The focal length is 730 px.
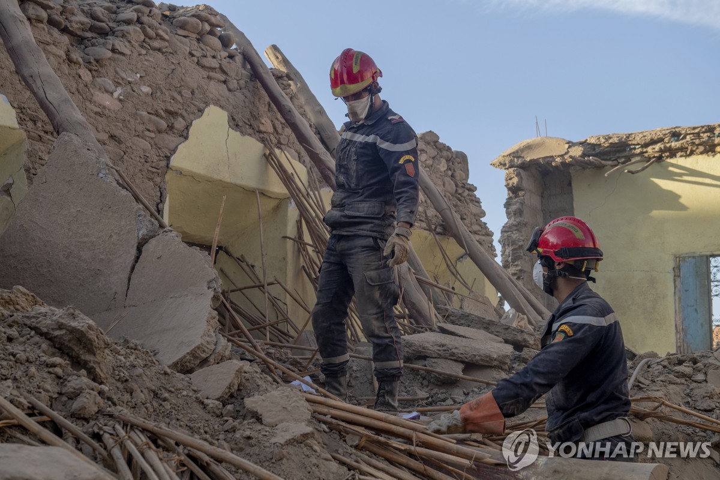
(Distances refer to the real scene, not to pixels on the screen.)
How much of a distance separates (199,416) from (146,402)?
201 mm

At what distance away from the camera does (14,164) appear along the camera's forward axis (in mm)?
4801

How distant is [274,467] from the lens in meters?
2.40

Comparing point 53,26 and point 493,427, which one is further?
point 53,26

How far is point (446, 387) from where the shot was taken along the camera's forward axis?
4.57m

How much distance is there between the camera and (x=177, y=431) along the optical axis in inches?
96.8

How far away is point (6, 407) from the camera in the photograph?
201 centimetres

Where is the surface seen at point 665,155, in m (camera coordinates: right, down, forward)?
(4.02, -1.12, 9.55)

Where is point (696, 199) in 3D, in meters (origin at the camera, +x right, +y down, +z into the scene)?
(4.35, -0.52, 9.37)

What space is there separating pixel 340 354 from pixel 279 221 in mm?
2843

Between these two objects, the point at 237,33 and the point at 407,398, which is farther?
the point at 237,33

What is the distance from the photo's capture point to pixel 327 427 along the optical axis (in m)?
2.86

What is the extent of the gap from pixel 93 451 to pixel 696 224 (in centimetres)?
885

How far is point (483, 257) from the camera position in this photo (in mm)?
7410

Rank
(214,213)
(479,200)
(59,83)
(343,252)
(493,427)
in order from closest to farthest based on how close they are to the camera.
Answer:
(493,427) → (343,252) → (59,83) → (214,213) → (479,200)

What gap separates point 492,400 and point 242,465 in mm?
889

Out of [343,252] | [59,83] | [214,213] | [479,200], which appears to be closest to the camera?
[343,252]

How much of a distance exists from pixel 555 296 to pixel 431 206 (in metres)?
5.94

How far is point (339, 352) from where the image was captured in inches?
157

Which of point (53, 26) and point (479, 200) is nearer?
point (53, 26)

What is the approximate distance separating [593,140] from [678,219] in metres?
1.51

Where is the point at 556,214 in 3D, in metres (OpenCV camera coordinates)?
(2.84, -0.37, 10.48)

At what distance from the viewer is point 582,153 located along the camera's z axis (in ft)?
32.1
